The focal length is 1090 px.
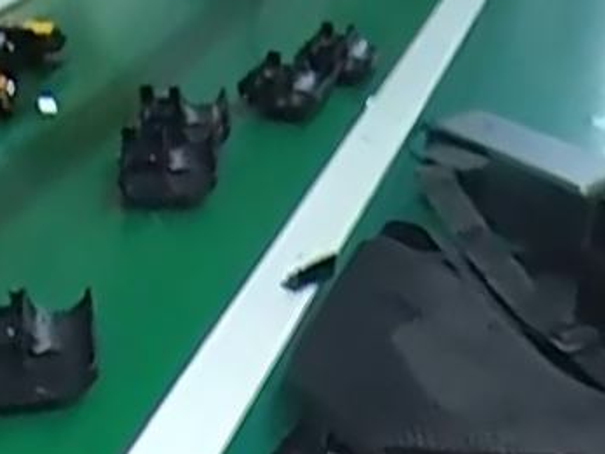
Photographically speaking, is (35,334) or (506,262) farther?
(506,262)

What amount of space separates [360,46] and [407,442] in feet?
1.860

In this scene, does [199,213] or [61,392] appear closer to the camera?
[61,392]

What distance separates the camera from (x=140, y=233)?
726mm

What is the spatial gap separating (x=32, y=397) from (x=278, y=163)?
0.302 metres

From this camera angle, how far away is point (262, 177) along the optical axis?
0.765 meters

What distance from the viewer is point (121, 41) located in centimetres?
167.3

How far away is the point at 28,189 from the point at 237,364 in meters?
0.304

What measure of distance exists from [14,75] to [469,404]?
20.85 inches

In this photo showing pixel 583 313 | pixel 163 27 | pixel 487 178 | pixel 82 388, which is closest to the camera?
pixel 82 388

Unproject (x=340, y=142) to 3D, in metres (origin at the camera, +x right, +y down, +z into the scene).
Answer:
(0.029, -0.065, 0.840)

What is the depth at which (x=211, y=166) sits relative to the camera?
2.441ft

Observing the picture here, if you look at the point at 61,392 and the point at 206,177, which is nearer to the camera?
the point at 61,392

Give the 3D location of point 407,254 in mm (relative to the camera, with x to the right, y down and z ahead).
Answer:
(56, 15, 590)

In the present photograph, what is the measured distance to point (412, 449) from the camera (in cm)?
45.6

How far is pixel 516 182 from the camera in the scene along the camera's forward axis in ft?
2.150

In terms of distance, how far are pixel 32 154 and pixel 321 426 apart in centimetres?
46.2

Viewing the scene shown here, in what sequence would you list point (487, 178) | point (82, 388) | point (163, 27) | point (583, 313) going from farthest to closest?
point (163, 27), point (487, 178), point (583, 313), point (82, 388)

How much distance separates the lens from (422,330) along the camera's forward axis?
519 millimetres

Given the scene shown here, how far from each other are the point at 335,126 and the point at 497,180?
0.697ft

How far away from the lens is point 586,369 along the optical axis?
57.0 centimetres

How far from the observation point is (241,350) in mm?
673

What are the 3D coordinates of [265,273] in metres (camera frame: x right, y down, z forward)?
(-0.022, 0.028, 0.653)
